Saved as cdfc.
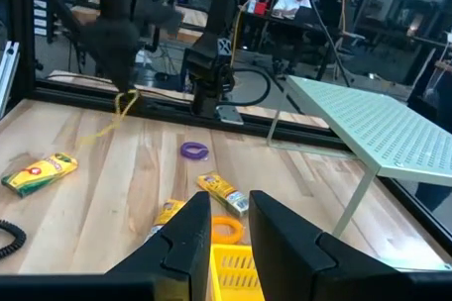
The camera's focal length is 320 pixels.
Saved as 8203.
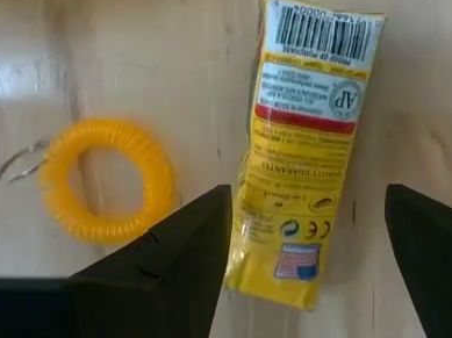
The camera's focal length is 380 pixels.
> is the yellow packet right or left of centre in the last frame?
right
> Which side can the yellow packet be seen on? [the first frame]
left
